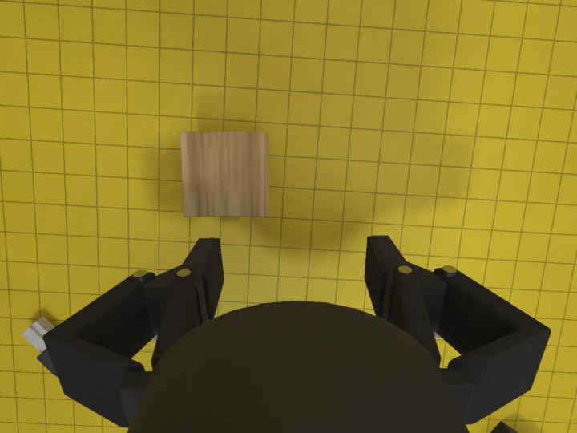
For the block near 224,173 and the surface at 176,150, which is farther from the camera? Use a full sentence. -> Ranking the block near 224,173 and the surface at 176,150 by depth, the farther comes out as the surface at 176,150.
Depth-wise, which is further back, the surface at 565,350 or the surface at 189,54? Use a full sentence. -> Measured from the camera, the farther of the surface at 565,350 and the surface at 189,54 is the surface at 565,350.
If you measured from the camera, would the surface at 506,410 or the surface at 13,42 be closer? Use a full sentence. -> Of the surface at 506,410 and the surface at 13,42, nearest the camera position is the surface at 13,42.
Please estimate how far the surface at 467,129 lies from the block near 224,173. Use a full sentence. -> As the crow flies, the surface at 467,129 to the block near 224,173 is 131 mm.
